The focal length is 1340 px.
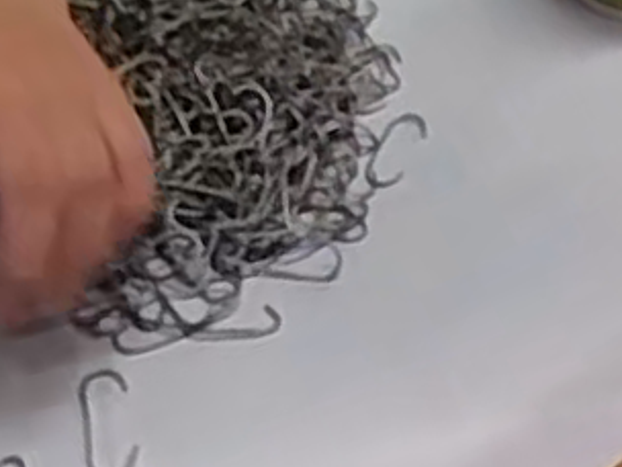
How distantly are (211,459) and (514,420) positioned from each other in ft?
0.29

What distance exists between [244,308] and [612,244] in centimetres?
12.6

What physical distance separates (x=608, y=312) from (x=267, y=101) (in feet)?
0.49

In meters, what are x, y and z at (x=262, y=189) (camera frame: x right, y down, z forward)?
(-0.016, -0.015, 0.462)

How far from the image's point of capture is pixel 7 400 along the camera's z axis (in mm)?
419

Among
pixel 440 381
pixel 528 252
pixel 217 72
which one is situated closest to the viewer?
pixel 440 381

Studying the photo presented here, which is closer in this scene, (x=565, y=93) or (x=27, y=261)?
(x=27, y=261)

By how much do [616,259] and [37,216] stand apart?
19.2 cm

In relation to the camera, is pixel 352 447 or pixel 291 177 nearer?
pixel 352 447

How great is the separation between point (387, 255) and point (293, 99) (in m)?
0.08

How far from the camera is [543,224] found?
459 mm

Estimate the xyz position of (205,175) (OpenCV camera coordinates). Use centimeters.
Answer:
(-3.6, -2.0, 46.9)

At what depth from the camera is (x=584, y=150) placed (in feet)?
1.60

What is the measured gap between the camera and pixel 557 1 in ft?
1.85

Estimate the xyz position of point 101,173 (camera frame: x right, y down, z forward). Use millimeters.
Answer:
(-58, -17, 384)

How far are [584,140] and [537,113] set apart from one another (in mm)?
21

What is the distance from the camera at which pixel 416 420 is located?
1.301 ft

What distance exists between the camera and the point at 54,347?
427 millimetres

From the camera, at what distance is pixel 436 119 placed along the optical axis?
1.660ft

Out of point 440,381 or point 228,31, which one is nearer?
point 440,381

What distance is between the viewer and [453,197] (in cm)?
47.1

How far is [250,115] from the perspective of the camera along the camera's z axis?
0.49 meters

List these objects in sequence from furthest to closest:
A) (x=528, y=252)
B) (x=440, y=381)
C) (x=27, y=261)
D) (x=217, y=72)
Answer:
(x=217, y=72), (x=528, y=252), (x=440, y=381), (x=27, y=261)
